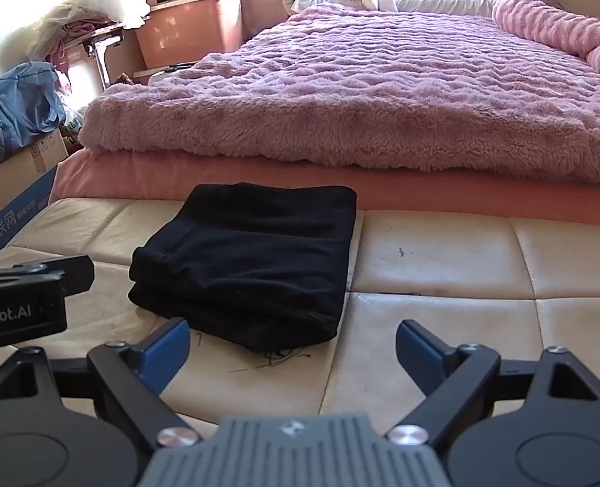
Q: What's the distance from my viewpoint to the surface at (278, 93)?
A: 65.5 cm
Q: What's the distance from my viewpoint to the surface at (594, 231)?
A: 45.4 cm
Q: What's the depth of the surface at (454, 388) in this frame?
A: 7.2 cm
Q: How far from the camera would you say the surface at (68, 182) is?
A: 77.2 cm
